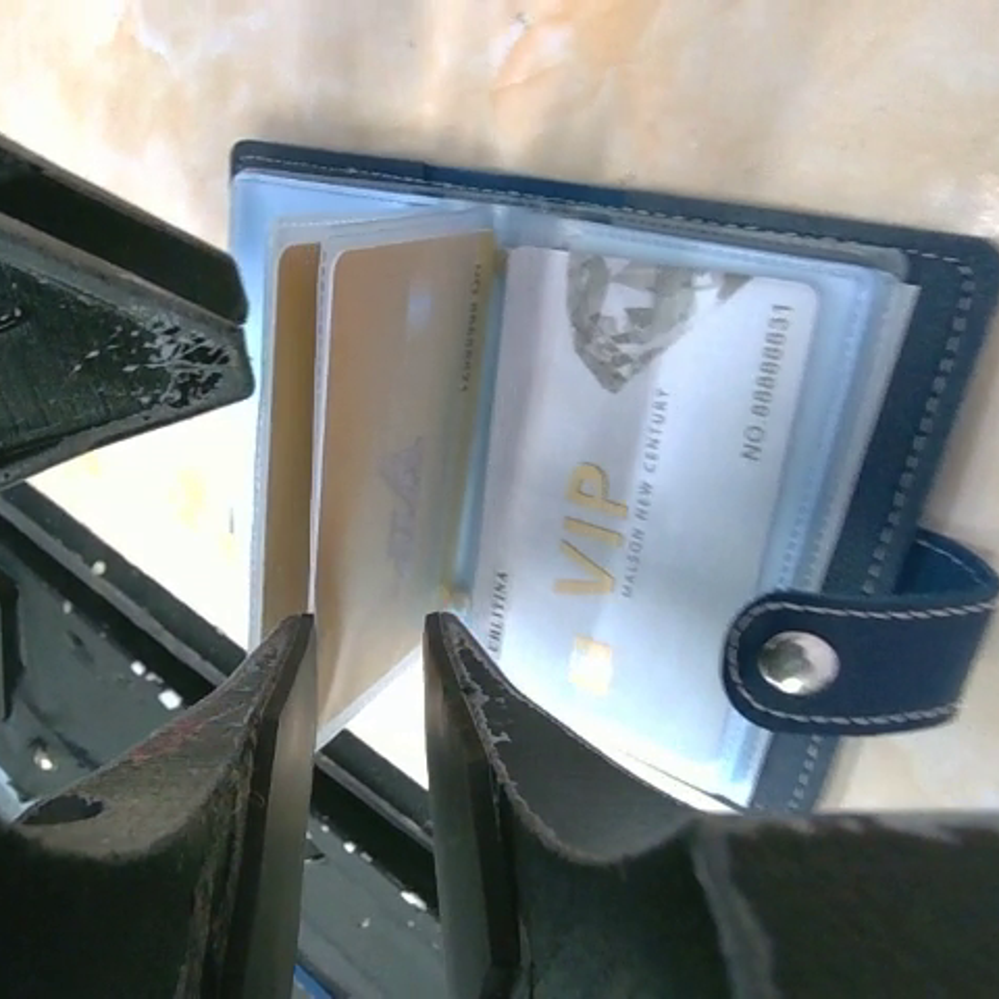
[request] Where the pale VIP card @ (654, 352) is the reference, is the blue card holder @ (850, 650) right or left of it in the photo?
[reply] right
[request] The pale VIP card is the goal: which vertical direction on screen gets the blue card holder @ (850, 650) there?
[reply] up
